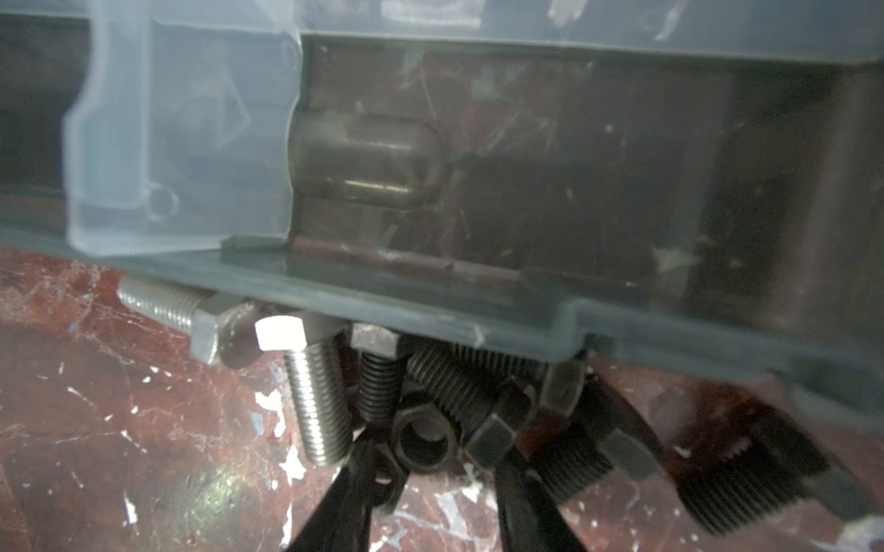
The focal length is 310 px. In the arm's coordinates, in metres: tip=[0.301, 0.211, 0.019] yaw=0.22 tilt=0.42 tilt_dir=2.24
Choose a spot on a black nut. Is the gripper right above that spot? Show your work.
Black nut: at (424, 444)
Where the gripper would land: (427, 455)
Error right in the picture ~ -0.002 m
Error up in the picture ~ 0.001 m
Picture right, in the arm's axes = (cos(yaw), sin(yaw)) = (cos(0.22), sin(0.22)) = (0.976, 0.218)
Picture up, in the arm's axes = (-sin(yaw), cos(yaw)) = (-0.218, 0.976)
Move = error right * picture right + error up * picture up = -0.002 * (0.976, 0.218) + 0.001 * (-0.218, 0.976) = (-0.002, 0.001) m
Target = tip + move = (0.301, 0.211) + (-0.002, 0.001) = (0.299, 0.212) m
Length of the move = sqrt((-0.002)**2 + 0.001**2) = 0.002 m
Lined up (within 0.02 m)? 0.002 < 0.02, so yes
